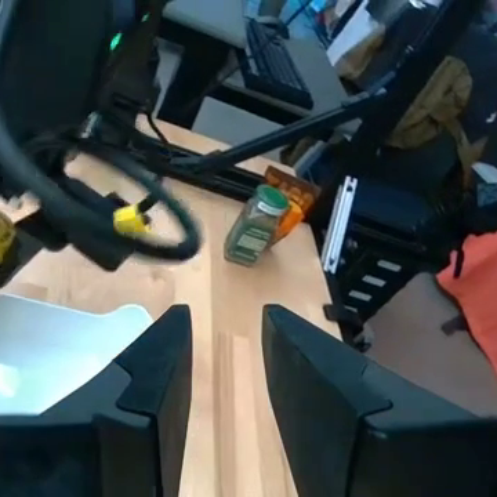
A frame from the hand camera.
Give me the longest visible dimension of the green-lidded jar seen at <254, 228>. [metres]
About 0.112 meters
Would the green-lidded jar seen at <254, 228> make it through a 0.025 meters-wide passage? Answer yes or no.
No
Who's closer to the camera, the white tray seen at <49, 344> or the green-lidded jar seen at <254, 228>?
The white tray
